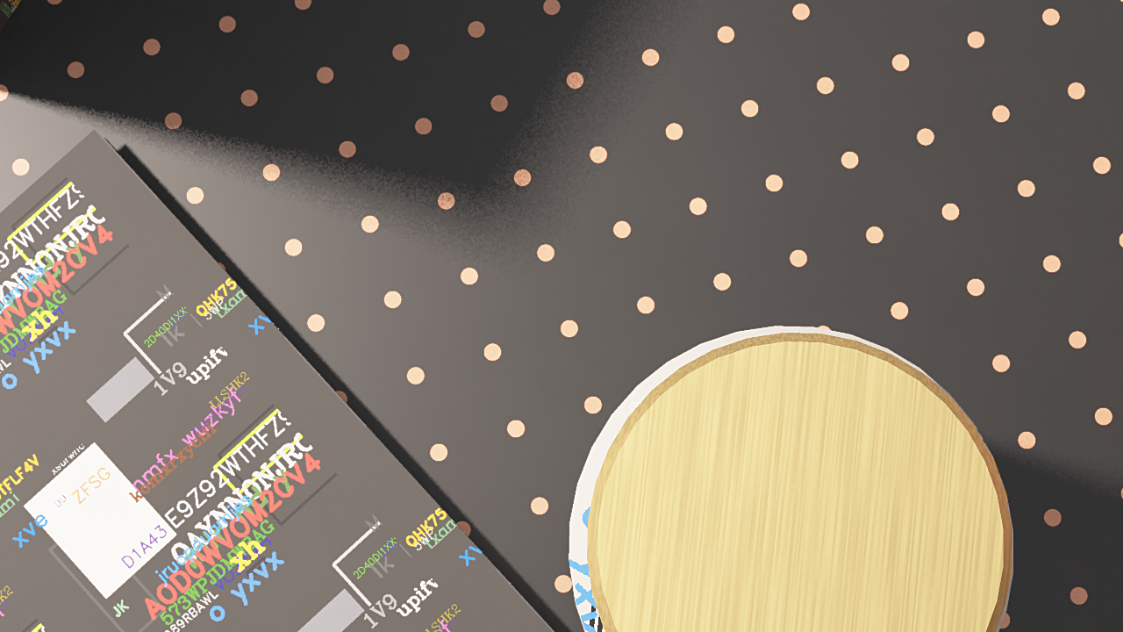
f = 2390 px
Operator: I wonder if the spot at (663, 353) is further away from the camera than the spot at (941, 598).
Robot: yes
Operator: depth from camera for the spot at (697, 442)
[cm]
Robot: The estimated depth of the spot at (697, 442) from the camera is 45.7 centimeters.
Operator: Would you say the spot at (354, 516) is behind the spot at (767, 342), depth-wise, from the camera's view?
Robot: yes
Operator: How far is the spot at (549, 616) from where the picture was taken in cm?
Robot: The depth of the spot at (549, 616) is 57.4 centimeters.
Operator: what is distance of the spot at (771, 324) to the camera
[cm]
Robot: The spot at (771, 324) is at a depth of 58.3 centimeters.
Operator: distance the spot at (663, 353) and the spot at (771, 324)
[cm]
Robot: Measured point to point, the spot at (663, 353) and the spot at (771, 324) are 2.7 centimeters apart.
